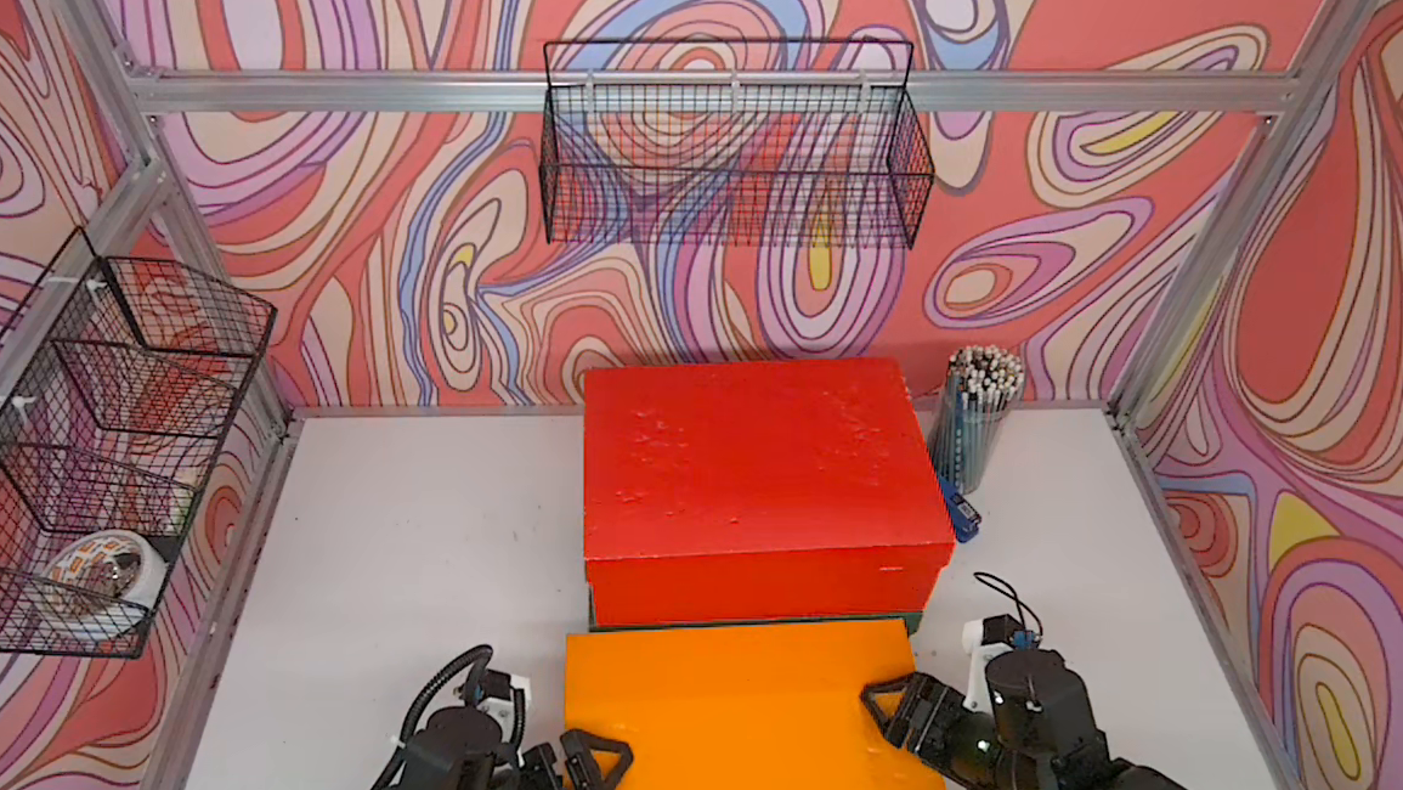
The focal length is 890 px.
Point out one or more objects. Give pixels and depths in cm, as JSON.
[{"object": "clear cup of pencils", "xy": [983, 387], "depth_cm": 100.1}, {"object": "patterned bowl in basket", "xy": [101, 583], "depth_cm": 70.9}]
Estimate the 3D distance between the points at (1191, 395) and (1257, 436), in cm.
15.0
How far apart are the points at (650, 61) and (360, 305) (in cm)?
48.0
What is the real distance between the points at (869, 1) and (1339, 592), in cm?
74.0
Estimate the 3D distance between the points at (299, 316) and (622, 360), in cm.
41.9
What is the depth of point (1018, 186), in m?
1.028
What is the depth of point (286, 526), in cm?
111.5
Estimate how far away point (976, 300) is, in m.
1.139
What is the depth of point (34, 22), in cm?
79.8
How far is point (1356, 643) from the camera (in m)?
0.853
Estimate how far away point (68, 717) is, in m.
0.840
